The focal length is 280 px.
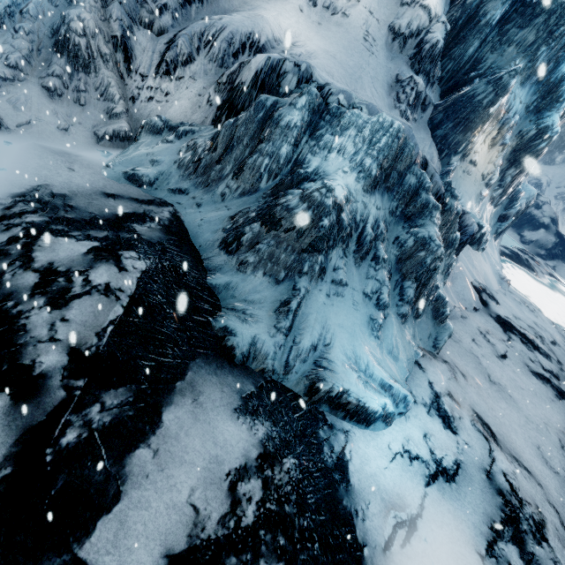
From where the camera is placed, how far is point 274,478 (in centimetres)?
464

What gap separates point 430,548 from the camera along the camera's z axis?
5.82m

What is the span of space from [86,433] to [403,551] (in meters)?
6.21

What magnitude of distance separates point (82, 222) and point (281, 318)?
205 inches

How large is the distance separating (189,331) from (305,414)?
10.1 feet

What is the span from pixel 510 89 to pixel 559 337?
624 inches

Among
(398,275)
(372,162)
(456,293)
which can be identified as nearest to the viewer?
(372,162)

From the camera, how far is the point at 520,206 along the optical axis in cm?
2316

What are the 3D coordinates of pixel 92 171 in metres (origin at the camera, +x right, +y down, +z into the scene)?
(-5.83, -3.39, 8.66)

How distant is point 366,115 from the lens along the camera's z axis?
887 cm

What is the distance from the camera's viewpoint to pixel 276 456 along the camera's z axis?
16.0 ft

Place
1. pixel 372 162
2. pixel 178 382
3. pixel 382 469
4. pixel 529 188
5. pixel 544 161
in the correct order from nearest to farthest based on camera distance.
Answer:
pixel 178 382, pixel 382 469, pixel 372 162, pixel 529 188, pixel 544 161

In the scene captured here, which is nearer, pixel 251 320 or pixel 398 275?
pixel 251 320

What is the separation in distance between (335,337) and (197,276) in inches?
153

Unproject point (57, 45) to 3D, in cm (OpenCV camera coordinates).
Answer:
(-706, -745, 888)

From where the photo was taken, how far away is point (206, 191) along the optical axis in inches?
361

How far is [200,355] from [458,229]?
13370 millimetres

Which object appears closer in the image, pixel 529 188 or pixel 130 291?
pixel 130 291

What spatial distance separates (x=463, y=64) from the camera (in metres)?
18.4

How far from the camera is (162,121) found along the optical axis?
33.7 ft

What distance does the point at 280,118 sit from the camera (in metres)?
8.65

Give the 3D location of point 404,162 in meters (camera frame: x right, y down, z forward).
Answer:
(4.03, -3.95, 9.32)

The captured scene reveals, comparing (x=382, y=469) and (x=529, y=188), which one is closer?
(x=382, y=469)
